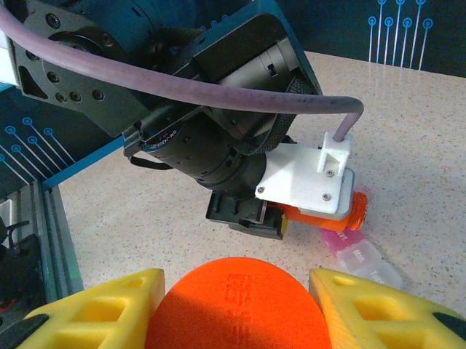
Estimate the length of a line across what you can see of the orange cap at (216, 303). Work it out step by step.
Actual span ≈ 4.2 cm
Opposite edges: (162, 303), (315, 303)
Span in pixels = 315 − 162 = 153 px
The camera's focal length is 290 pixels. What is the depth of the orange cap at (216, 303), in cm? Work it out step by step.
Depth = focal length × actual span ÷ span in pixels = 290 × 4.2 ÷ 153 = 8.0 cm
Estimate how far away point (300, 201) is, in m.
0.230
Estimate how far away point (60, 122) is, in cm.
64.5
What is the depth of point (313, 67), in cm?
69.2
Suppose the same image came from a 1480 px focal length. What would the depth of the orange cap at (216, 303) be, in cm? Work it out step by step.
Depth = focal length × actual span ÷ span in pixels = 1480 × 4.2 ÷ 153 = 40.6 cm
